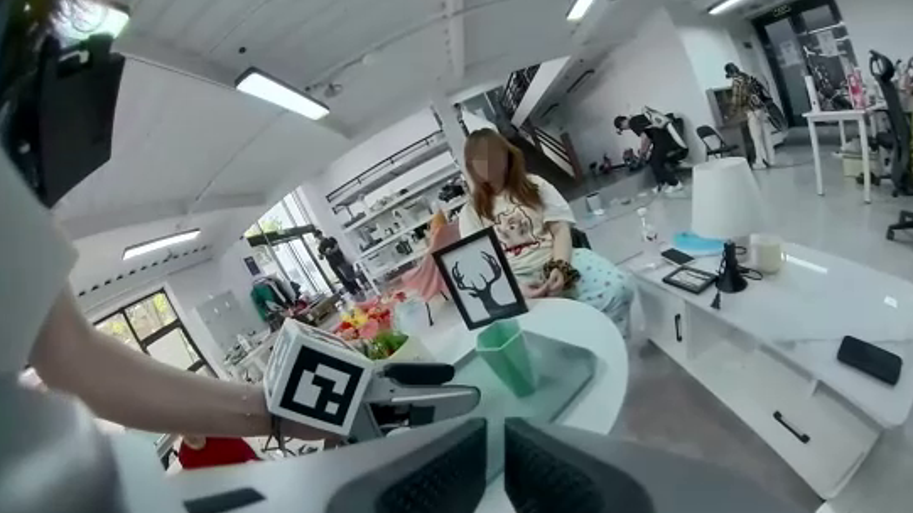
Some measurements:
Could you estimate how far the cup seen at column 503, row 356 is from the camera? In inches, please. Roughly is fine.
12 in
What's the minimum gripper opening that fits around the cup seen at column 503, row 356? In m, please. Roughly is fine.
0.05 m
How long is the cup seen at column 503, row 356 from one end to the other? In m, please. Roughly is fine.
0.10 m
